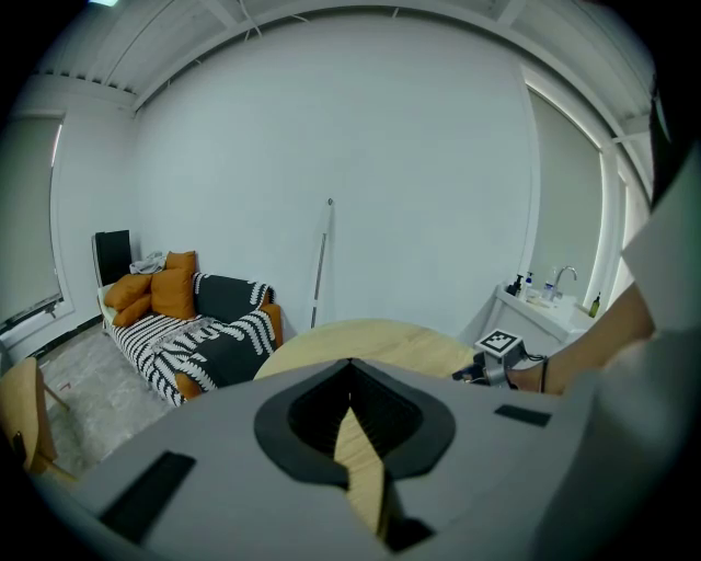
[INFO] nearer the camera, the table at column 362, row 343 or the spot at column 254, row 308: table at column 362, row 343
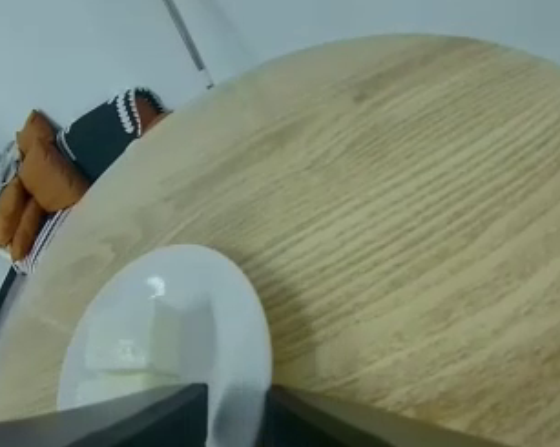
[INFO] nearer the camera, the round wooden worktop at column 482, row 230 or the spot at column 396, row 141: round wooden worktop at column 482, row 230
